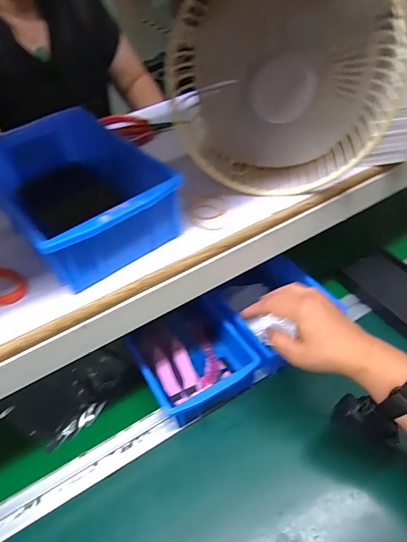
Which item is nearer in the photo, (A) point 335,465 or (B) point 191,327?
(A) point 335,465

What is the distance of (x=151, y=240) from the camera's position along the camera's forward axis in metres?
0.371

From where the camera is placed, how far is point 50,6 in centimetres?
83.5

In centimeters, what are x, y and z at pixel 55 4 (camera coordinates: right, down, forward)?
(-27.9, -49.9, 84.3)

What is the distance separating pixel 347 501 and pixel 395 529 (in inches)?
2.46

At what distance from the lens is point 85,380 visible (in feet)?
1.692

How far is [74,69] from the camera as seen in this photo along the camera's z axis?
905 mm

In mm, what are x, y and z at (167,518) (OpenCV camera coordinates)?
(-43, 294, 424)

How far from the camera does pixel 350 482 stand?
17.36 inches

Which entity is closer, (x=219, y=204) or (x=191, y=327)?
(x=219, y=204)

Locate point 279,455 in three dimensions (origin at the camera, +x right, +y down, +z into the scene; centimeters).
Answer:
(10.1, 24.4, 47.8)

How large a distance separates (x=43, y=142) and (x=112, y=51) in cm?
62.6

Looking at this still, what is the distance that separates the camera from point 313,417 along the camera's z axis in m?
0.486

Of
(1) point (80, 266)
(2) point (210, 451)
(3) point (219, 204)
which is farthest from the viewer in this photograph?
(2) point (210, 451)

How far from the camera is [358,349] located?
36.9 cm

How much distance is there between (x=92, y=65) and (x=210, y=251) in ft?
2.417

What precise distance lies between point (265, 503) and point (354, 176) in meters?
0.407

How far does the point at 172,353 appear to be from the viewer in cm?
50.7

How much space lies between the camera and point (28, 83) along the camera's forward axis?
84.5 centimetres

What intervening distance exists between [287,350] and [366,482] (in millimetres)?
211

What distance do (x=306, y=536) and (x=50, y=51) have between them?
0.951 meters

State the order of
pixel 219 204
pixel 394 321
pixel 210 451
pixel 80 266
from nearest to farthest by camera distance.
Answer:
pixel 80 266 → pixel 219 204 → pixel 210 451 → pixel 394 321
